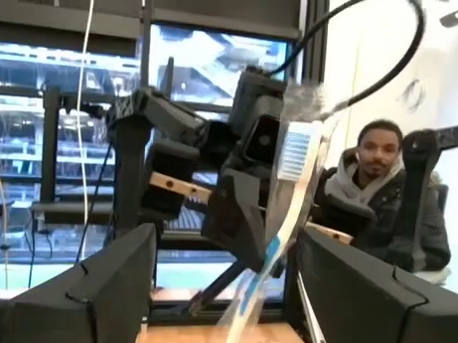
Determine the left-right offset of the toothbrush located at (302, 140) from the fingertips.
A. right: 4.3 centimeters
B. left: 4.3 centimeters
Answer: A. right: 4.3 centimeters
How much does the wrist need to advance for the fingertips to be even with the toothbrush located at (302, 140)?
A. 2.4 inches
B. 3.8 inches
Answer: A. 2.4 inches
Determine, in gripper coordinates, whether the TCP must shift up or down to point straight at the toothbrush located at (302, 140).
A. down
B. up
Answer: B. up
